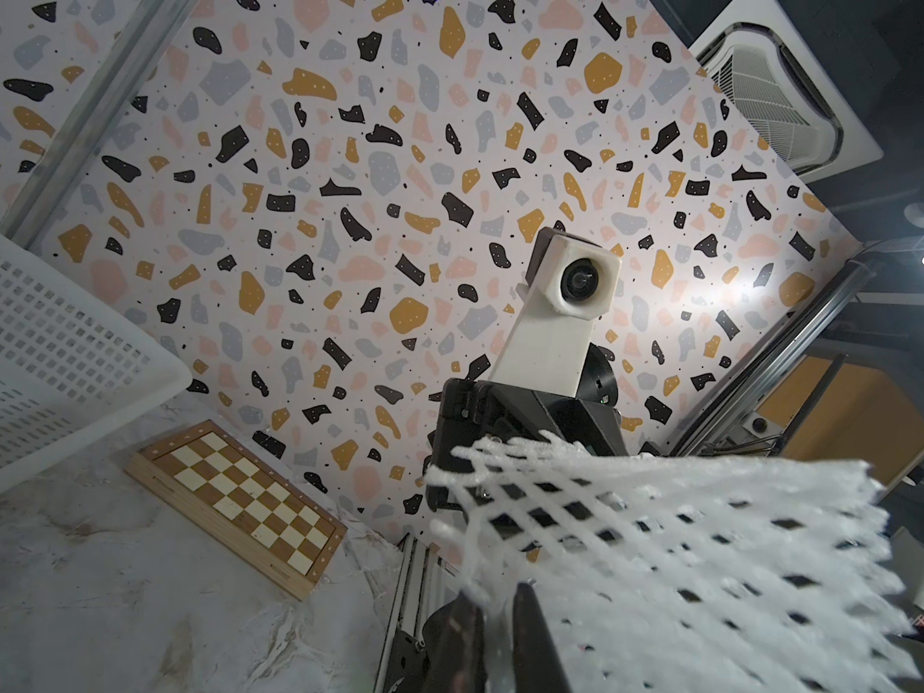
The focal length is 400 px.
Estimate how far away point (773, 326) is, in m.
0.743
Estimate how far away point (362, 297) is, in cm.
67.7
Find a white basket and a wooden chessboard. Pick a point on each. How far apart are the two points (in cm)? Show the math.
White basket: at (46, 369), depth ~ 42.2 cm
Wooden chessboard: at (198, 467), depth ~ 47.9 cm
Gap across the image ~ 15.9 cm
Depth gap = 47.9 - 42.2 = 5.7 cm
Total distance = sqrt(gap across the image**2 + depth gap**2) = sqrt(15.9**2 + 5.7**2) = 16.9 cm
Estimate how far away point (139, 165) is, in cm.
59.9
